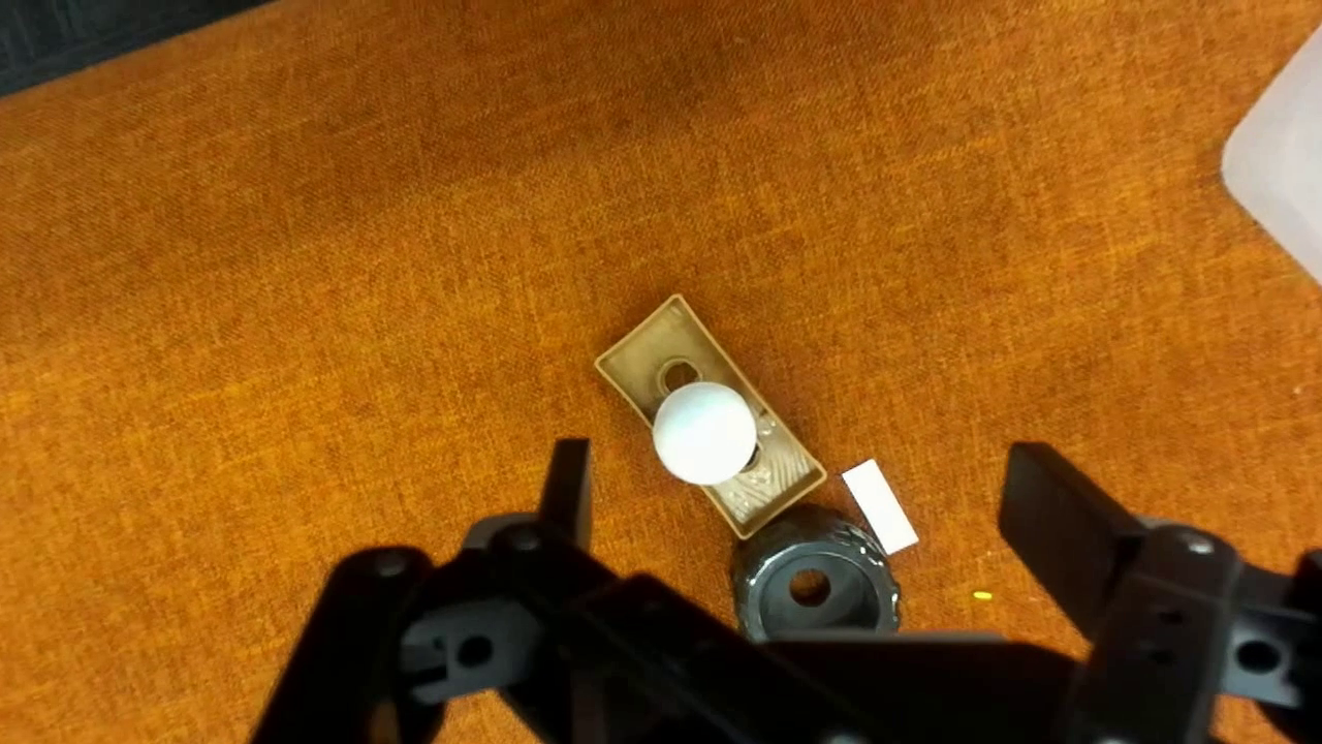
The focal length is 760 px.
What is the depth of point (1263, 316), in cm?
28.4
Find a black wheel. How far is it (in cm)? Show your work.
Location: (842, 600)
Edge pixels: (731, 576), (887, 565)
Size in pixels = √((887 - 731)² + (576 - 565)²) = 156 px
Actual size ≈ 5.6 cm
Distance = focal length × actual size / size in pixels = 760 × 5.6 / 156 = 27.3 cm
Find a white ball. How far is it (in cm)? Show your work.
Location: (704, 433)
Edge pixels: (680, 387), (728, 478)
Size in pixels = √((728 - 680)² + (478 - 387)²) = 103 px
Actual size ≈ 3.6 cm
Distance = focal length × actual size / size in pixels = 760 × 3.6 / 103 = 26.6 cm
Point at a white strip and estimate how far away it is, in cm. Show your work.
Location: (881, 506)
Edge pixels: (856, 465), (903, 549)
Size in pixels = √((903 - 856)² + (549 - 465)²) = 96 px
Actual size ≈ 3.9 cm
Distance = focal length × actual size / size in pixels = 760 × 3.9 / 96 = 30.9 cm
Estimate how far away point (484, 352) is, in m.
0.293
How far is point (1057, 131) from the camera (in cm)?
27.8
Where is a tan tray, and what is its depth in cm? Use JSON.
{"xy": [653, 346], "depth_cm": 28.9}
